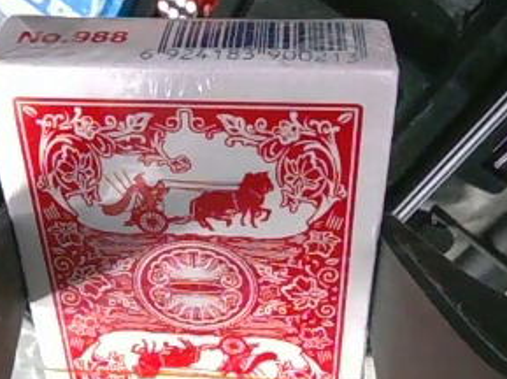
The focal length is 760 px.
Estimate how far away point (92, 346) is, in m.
0.149
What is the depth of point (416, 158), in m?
0.252
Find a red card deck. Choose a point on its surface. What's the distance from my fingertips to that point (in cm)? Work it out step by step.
Where the fingertips would meet: pixel (196, 223), depth ≈ 14.9 cm
Red card deck: pixel (188, 132), depth ≈ 11.8 cm
Ahead = object depth − fingertip depth = 11.8 − 14.9 = -3.1 cm
Right of the fingertips ≈ 0.0 cm
Down from the fingertips ≈ -1.8 cm
Total distance = √(ahead² + right² + down²) = √((-3.1)² + 0.0² + (-1.8)²) = 3.6 cm
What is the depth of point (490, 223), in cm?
29.7
